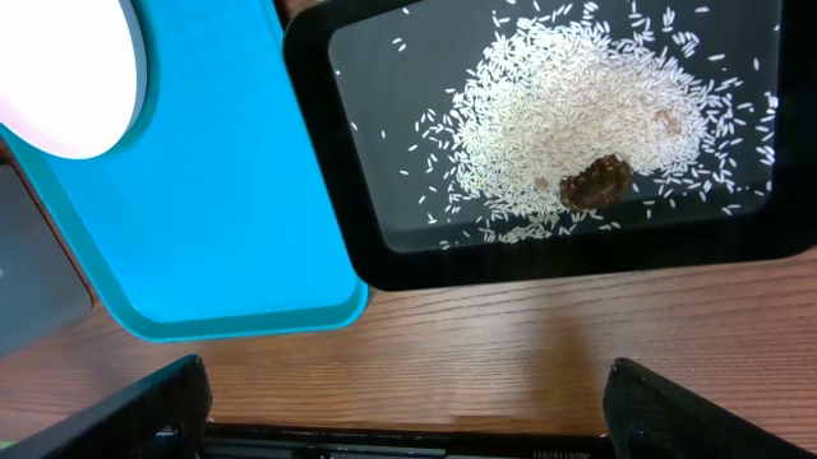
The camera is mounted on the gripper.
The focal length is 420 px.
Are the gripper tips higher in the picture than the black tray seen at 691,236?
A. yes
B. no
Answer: B.
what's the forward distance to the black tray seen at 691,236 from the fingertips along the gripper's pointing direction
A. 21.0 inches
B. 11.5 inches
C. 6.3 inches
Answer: C.
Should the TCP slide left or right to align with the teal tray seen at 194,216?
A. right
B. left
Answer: B.
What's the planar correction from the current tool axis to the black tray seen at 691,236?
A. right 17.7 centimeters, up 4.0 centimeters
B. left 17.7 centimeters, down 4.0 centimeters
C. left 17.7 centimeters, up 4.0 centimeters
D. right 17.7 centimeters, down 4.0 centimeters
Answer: D.
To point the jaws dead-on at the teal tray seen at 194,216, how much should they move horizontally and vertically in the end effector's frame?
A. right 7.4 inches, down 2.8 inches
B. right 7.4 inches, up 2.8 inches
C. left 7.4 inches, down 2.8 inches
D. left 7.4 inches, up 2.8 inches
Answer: C.
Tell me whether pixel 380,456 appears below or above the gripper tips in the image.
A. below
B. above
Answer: A.
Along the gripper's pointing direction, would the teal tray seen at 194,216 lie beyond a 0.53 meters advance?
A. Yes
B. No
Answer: B.
